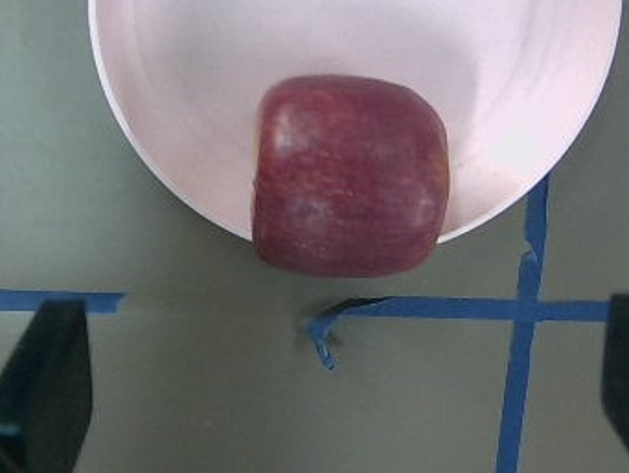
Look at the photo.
Q: Q: how far are the fingertips from the dark red fruit?
A: 12.4 centimetres
B: 26.0 centimetres
C: 5.9 centimetres
A: A
